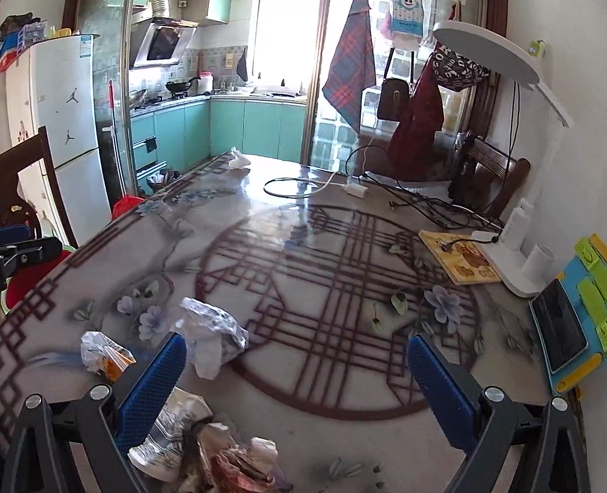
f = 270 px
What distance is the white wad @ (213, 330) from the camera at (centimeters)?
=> 22.0
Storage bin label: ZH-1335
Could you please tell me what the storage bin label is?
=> It is ZH-1335.
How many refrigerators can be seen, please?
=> There is one refrigerator.
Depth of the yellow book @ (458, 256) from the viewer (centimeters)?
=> 46.5
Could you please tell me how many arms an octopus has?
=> Eight arms.
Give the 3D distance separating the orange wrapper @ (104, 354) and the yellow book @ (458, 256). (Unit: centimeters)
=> 56.6
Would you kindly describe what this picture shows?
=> Two dark gripper arms with blue pads reach over a patterned table scattered with crumpled wrappers and cables, with a kitchen with teal cabinets in the background.
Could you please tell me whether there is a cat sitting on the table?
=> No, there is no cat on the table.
